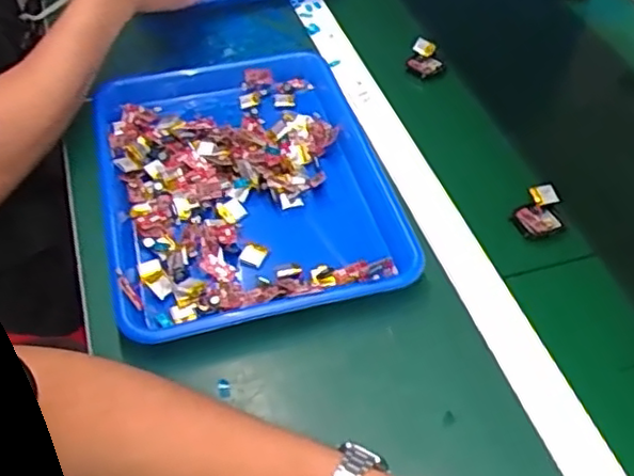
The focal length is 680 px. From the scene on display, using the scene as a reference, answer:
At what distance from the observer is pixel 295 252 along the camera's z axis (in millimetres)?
577

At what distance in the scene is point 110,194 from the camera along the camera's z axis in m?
0.61

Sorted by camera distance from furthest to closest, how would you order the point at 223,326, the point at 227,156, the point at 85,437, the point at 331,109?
the point at 331,109, the point at 227,156, the point at 223,326, the point at 85,437

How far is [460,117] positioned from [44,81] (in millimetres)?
403

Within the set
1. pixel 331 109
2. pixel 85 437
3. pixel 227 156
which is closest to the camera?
pixel 85 437

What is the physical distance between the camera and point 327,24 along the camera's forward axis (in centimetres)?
82.0

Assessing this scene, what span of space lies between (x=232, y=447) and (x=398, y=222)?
24.5 centimetres

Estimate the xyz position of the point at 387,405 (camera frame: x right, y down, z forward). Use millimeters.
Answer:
(53, 124, 505)

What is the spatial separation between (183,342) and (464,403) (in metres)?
0.21

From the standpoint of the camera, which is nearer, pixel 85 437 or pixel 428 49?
pixel 85 437

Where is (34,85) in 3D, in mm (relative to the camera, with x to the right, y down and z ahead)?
(-251, -135, 604)

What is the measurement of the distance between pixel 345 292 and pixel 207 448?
170 millimetres

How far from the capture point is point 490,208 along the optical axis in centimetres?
62.1

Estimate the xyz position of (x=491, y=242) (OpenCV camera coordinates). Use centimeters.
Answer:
(15.5, 0.4, 60.3)

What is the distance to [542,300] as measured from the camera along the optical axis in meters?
0.57

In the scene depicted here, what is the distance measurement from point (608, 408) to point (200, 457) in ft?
1.02

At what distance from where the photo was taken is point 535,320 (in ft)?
1.83

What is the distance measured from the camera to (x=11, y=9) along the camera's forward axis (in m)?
0.79

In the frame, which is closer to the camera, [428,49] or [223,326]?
[223,326]

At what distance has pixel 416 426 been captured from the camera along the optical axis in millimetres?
492

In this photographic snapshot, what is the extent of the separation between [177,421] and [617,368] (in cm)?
33.6

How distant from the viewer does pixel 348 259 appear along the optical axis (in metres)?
0.56

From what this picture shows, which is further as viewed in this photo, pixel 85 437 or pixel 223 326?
pixel 223 326
